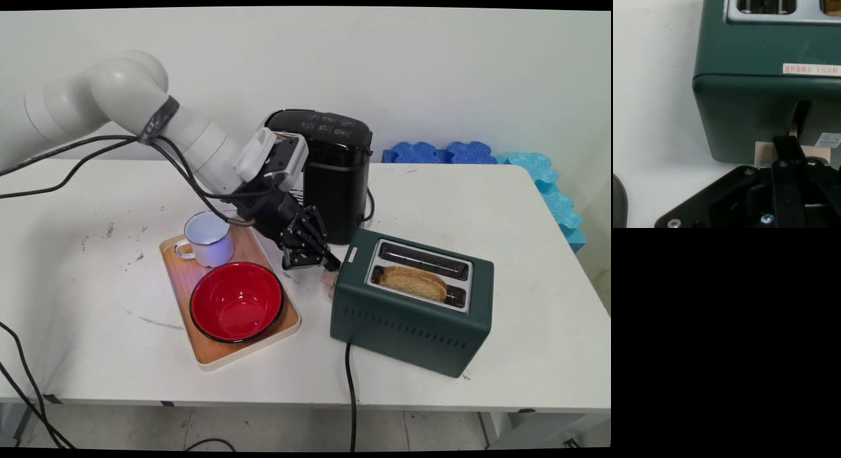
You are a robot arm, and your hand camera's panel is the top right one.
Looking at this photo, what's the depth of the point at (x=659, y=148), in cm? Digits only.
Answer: 33.4
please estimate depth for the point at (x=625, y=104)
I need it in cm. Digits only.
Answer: 35.6
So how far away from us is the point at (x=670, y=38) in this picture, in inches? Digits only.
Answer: 15.3
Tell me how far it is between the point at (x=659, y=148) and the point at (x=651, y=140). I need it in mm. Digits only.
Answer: 12
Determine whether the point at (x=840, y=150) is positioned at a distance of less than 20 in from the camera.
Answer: Yes
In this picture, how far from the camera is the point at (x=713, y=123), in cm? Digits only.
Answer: 22.2
